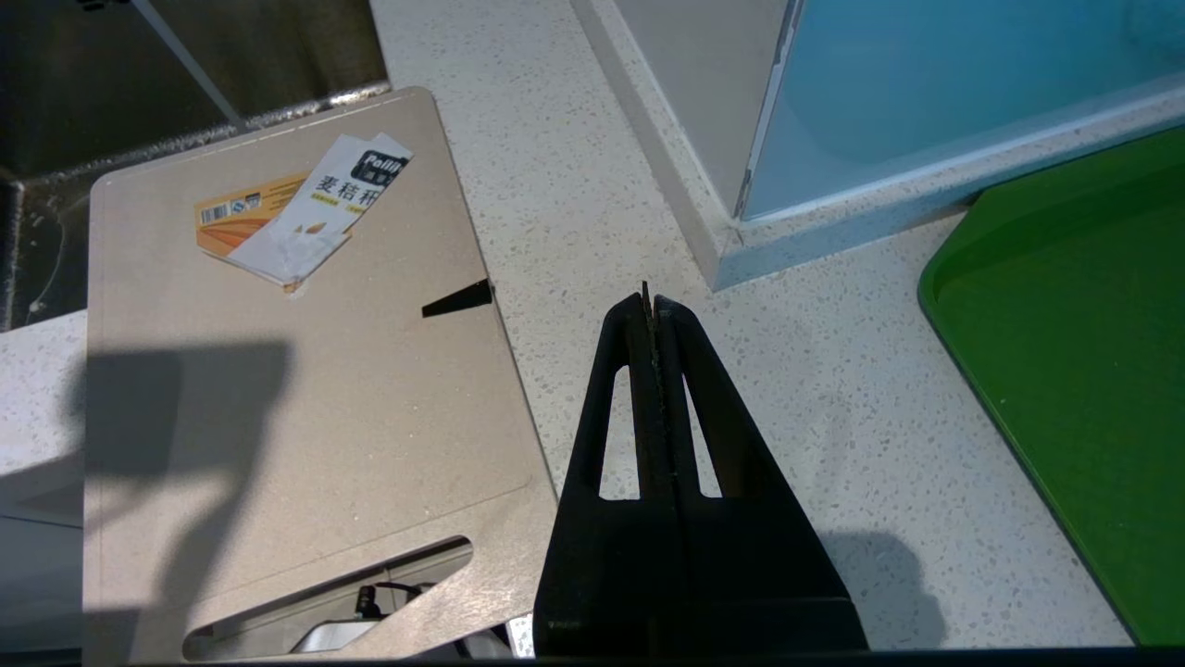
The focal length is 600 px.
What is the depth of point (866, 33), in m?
0.244
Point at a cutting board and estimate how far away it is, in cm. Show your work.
Pixel: (277, 388)
Edge pixels: (85, 382), (517, 369)
Apparent size = √((517 − 85)² + (382 − 369)²) = 432 px
True size ≈ 27.4 cm
Distance from the camera = focal length × true size ÷ apparent size = 600 × 27.4 ÷ 432 = 38.1 cm
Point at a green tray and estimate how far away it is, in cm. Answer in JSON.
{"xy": [1084, 371], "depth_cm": 34.3}
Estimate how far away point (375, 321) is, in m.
0.384
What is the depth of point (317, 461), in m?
0.349
